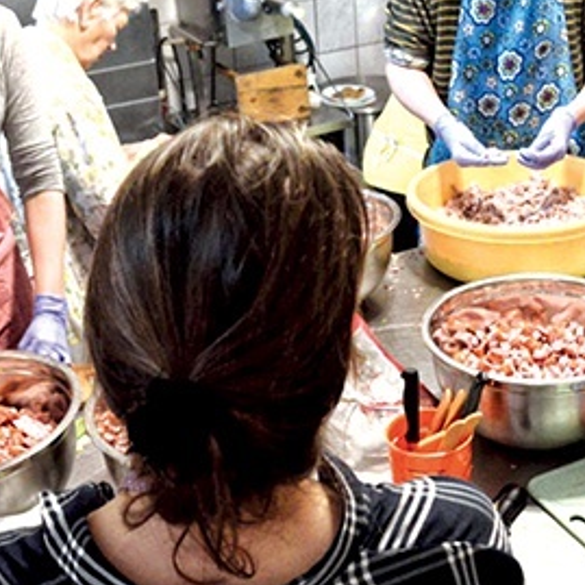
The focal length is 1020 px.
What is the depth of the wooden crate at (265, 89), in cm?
442.6
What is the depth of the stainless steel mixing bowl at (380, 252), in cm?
225.6
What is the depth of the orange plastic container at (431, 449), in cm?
154.4
